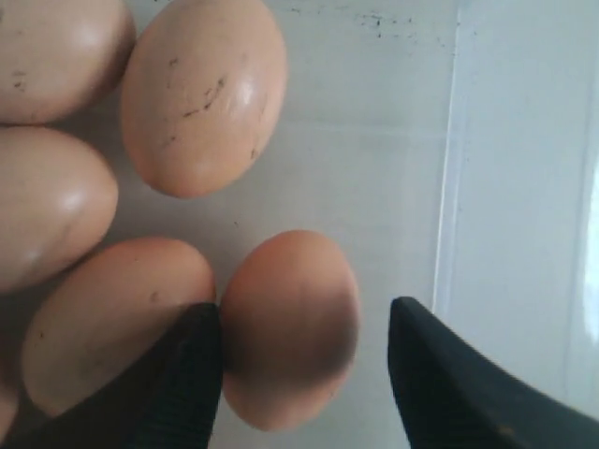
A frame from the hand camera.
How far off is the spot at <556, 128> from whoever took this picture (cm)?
17.6
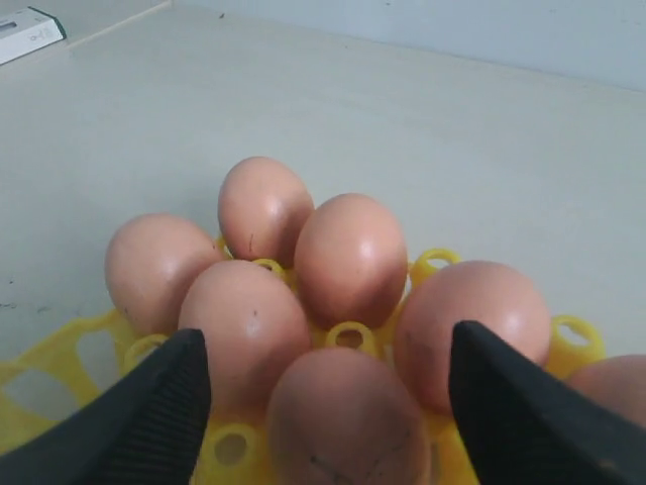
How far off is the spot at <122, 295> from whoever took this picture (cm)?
17.5
